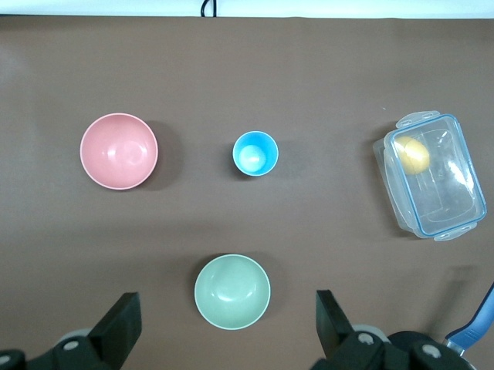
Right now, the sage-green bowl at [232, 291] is 43 centimeters from the gripper tips.
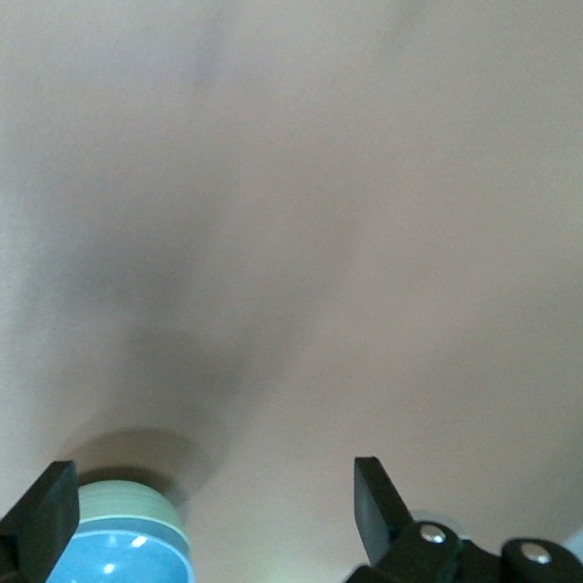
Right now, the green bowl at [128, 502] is 24 centimeters from the gripper tips.
